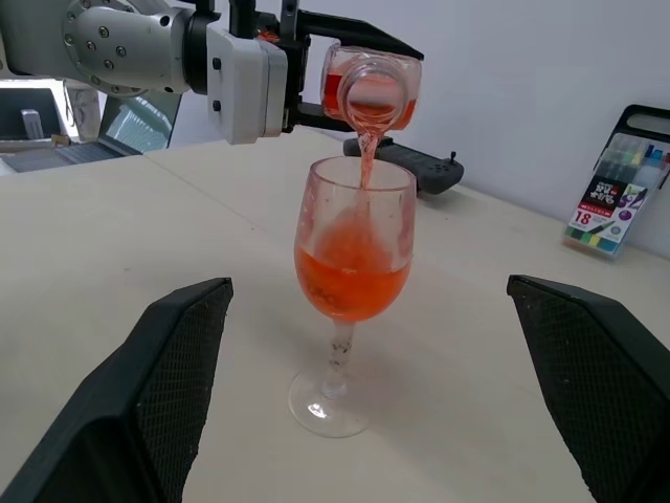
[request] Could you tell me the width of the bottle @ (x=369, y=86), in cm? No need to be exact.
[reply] Close to 5 cm.
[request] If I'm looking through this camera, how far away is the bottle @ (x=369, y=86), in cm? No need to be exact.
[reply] 22 cm from the camera.
